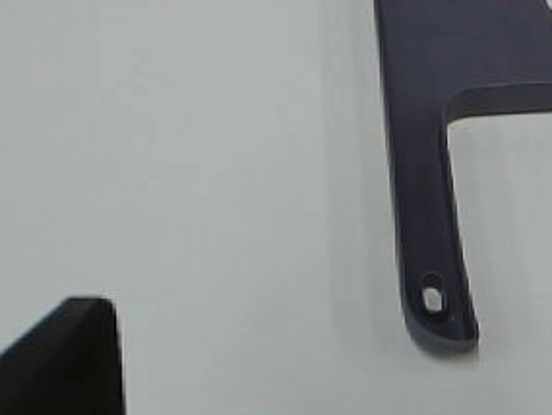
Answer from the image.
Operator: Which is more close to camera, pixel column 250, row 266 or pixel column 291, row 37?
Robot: pixel column 250, row 266
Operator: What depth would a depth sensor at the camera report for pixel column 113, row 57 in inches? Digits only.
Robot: 19.5
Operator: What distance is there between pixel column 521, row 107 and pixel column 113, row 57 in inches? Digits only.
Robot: 8.2
